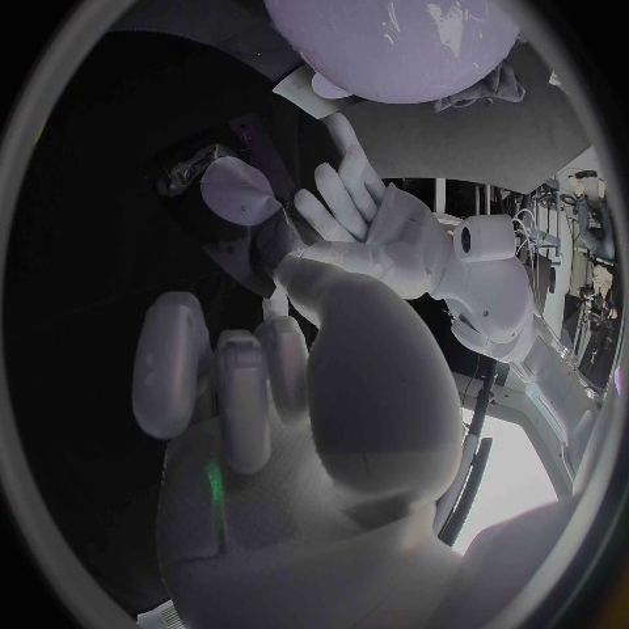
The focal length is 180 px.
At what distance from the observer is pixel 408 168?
0.477m

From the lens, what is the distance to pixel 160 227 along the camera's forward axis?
347 mm

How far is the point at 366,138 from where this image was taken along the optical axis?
1.199 ft

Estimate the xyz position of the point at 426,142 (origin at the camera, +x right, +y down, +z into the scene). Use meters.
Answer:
(0.305, -0.358, 0.316)

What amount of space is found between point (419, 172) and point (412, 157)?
108 mm

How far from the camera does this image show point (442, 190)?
135.1 cm

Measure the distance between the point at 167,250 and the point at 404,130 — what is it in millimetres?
655

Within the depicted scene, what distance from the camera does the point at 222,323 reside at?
541 millimetres

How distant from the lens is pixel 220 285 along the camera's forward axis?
52.1 centimetres

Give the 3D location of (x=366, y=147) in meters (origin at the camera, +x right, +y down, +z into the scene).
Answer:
(0.163, -0.383, 0.407)

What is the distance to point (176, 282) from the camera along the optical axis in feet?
1.341

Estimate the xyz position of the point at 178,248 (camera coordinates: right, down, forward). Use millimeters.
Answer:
(-361, -145, 398)

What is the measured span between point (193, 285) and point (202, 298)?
44mm

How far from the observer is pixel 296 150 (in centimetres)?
67.2

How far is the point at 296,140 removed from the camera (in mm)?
659
